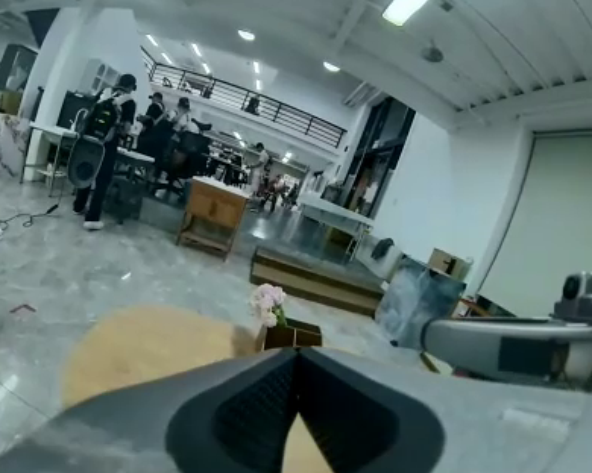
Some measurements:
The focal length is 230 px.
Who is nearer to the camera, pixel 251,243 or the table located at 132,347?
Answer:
table located at 132,347
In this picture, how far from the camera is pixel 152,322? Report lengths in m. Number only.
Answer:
0.589
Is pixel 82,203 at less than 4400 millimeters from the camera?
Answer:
yes
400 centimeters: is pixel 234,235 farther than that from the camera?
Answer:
no
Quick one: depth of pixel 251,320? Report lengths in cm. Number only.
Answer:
156.4
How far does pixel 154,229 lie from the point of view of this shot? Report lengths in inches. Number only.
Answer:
90.4
